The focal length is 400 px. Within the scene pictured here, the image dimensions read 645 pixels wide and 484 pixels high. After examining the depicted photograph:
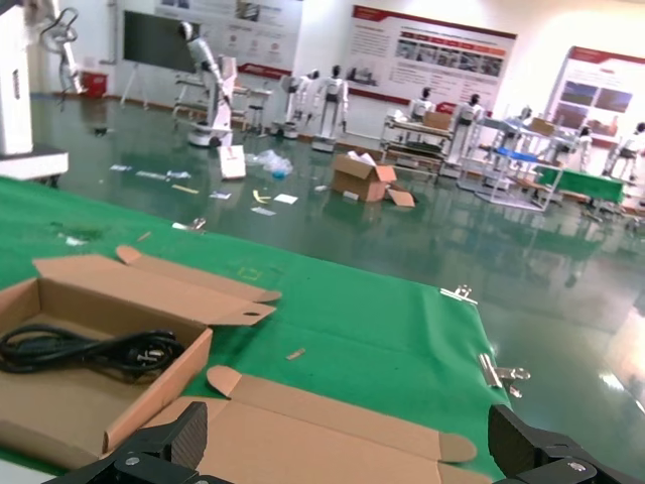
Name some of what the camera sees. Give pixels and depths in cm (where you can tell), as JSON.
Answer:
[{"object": "one-cord box", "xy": [151, 399]}, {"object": "open lid", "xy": [333, 419], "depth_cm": 43.7}]

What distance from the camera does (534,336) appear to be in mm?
2423

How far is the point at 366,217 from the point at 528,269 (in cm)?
155.9

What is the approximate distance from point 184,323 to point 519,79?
21.757 feet

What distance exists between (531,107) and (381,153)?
7.615 feet

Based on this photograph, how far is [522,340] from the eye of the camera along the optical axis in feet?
7.70

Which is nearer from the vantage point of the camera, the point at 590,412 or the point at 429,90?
the point at 590,412

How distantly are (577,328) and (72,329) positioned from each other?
9.698 ft

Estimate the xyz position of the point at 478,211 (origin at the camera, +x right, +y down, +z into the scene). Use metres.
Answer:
(1.965, -0.428, 5.045)

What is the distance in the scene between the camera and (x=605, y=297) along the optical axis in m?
3.20

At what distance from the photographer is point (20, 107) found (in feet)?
8.47

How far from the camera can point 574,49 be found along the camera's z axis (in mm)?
5518

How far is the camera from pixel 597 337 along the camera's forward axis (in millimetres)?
2559

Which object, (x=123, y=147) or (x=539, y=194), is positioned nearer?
(x=123, y=147)

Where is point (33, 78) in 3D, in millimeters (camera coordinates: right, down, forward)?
(-4514, -2585, 6058)

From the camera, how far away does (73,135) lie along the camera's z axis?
481.1cm

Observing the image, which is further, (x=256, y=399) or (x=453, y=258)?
(x=453, y=258)

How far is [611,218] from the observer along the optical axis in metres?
6.03
